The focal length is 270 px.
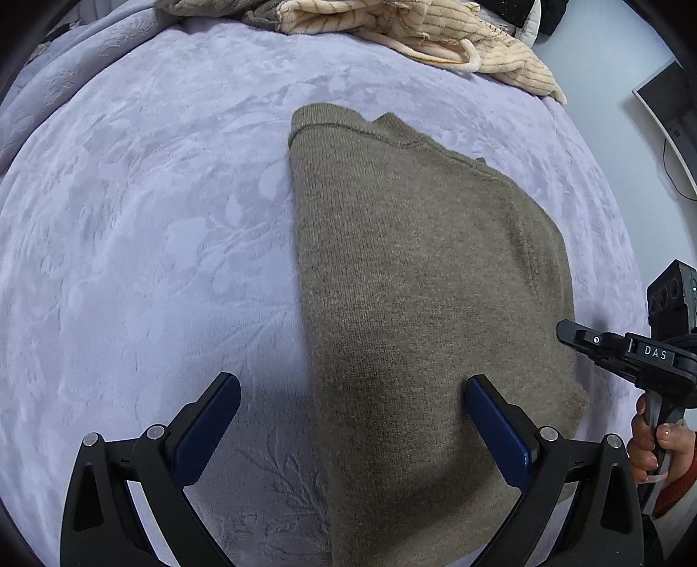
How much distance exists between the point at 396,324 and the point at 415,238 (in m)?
0.05

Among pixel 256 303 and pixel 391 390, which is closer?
pixel 391 390

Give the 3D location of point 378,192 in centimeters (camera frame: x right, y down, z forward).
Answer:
(1.5, -5.6, 13.8)

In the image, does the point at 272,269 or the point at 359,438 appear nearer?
the point at 359,438

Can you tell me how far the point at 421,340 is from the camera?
122 mm

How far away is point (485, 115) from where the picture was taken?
0.23 meters

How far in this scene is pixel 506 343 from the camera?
14.2 cm

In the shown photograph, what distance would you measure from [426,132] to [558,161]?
26.1cm

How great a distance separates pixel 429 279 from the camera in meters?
0.13

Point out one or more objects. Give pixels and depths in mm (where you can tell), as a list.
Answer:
- olive-brown knitted sweater [414, 261]: 133 mm
- lavender blanket [152, 217]: 134 mm
- monitor [666, 100]

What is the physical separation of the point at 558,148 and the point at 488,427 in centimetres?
45.2

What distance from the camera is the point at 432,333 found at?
4.95 inches

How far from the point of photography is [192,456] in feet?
0.21

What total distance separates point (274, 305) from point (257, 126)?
0.13 meters

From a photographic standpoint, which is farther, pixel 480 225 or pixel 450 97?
pixel 450 97

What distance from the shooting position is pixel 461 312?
135 mm

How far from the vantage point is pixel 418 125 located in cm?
19.3

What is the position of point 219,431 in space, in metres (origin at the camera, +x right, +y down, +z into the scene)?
(-0.051, 0.052, 0.086)
